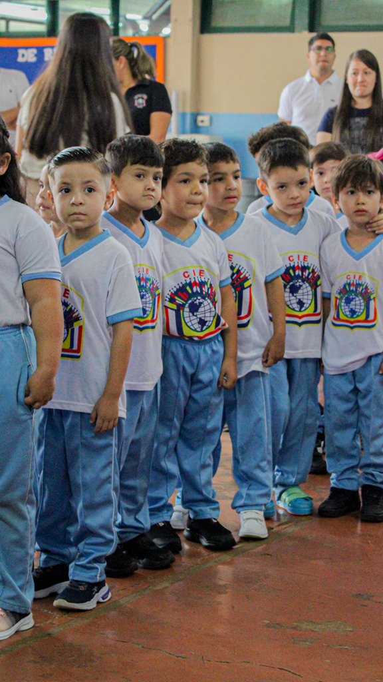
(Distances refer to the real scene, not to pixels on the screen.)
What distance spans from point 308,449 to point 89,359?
113 centimetres

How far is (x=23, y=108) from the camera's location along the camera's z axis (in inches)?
127

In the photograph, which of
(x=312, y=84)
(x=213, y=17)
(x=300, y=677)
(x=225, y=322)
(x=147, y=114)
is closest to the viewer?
(x=300, y=677)

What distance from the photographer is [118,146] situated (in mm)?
2508

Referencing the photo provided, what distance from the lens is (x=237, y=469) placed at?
288 centimetres

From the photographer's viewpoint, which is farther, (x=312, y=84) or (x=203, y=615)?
(x=312, y=84)

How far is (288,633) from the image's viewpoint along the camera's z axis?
6.88 feet

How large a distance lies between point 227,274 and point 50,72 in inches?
40.1

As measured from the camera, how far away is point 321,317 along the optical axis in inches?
120

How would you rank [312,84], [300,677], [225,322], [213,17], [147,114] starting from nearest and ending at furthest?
[300,677], [225,322], [147,114], [312,84], [213,17]

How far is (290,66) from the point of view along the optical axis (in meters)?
8.55

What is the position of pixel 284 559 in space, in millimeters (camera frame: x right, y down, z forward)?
(271, 638, 2598)

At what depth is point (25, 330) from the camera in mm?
2053

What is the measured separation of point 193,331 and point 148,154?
0.53 meters

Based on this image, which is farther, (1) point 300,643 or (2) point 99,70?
(2) point 99,70

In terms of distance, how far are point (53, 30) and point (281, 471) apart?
24.6 feet

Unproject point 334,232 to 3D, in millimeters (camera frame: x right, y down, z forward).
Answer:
(500, -379, 3102)

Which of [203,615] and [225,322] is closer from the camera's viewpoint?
[203,615]

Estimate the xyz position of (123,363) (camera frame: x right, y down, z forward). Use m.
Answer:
(-0.17, 0.06, 2.23)

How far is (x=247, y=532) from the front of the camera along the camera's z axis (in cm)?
275

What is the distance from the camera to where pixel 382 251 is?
301 centimetres

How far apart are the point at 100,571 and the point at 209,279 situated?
3.01 ft

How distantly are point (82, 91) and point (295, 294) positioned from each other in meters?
1.02
